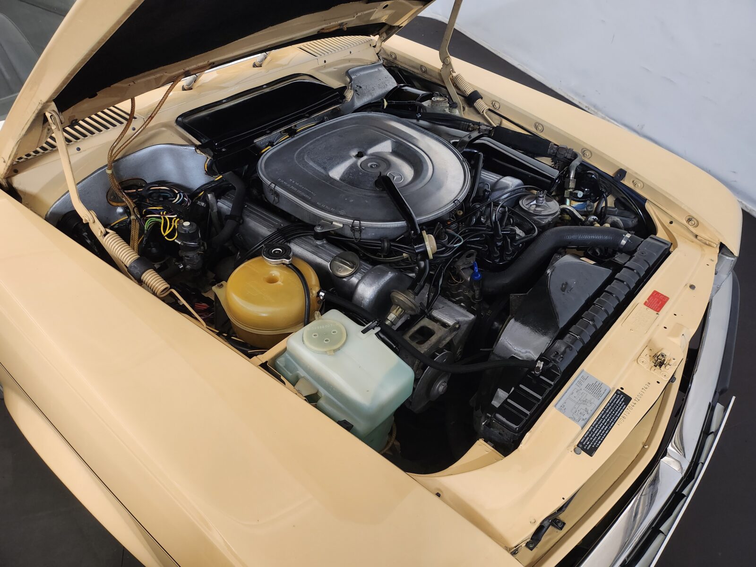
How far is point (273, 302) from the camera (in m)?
1.096
